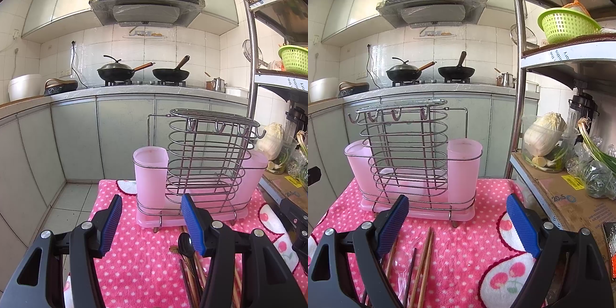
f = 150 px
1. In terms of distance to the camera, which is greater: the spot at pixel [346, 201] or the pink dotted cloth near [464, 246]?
the spot at pixel [346, 201]
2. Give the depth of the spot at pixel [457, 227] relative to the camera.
0.281 meters
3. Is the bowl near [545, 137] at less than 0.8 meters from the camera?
yes
